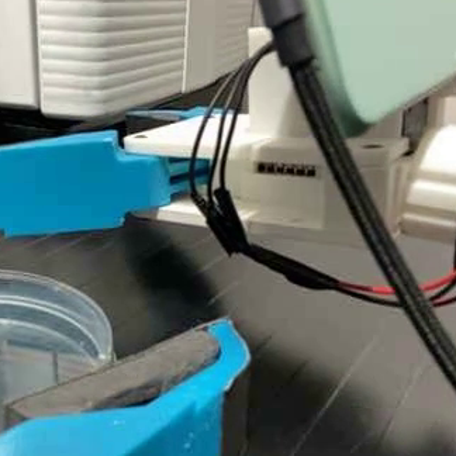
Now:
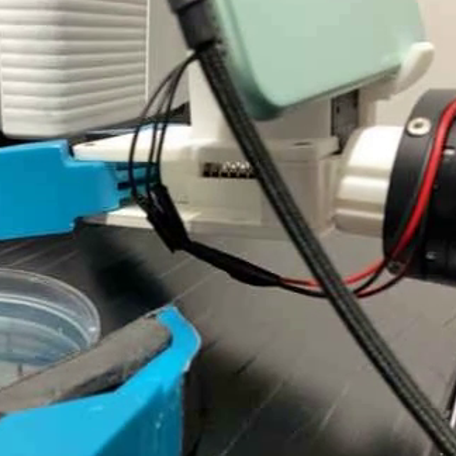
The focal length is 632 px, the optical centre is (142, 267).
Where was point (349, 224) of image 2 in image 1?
[417, 230]
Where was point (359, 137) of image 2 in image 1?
[432, 138]
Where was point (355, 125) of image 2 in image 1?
[425, 124]
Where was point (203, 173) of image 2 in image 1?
[258, 170]
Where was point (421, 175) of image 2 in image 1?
out of view
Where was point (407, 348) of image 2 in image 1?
out of view
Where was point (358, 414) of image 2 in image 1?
[418, 426]
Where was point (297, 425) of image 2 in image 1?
[356, 437]
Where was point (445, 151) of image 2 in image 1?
out of view
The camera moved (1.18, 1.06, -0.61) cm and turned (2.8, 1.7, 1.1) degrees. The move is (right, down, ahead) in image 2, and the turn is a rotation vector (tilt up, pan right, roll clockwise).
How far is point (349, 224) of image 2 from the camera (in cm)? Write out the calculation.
In image 1: (417, 230)
Lens distortion: small
With the camera's turn undone = (417, 230) rotated by (-2.8, -1.7, -1.1) degrees = (394, 256)
Parallax in x = 394 - 349 = 45 px
Pixels from centre = 394 - 142 = 252 px
Depth = (focal length × move right - pixels from centre × move ahead) / parallax = (632 × 1.18 - 252 × (-0.61)) / 45 = (745.76 - (-153.72)) / 45 = 899.48 / 45 = 20.0 cm
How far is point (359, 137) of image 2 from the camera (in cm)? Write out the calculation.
In image 1: (432, 138)
Lens distortion: small
With the camera's turn undone = (432, 138) rotated by (-2.8, -1.7, -1.1) degrees = (405, 166)
Parallax in x = 405 - 359 = 46 px
Pixels from centre = 405 - 142 = 263 px
Depth = (focal length × move right - pixels from centre × move ahead) / parallax = (632 × 1.18 - 263 × (-0.61)) / 46 = (745.76 - (-160.43)) / 46 = 906.19 / 46 = 19.7 cm
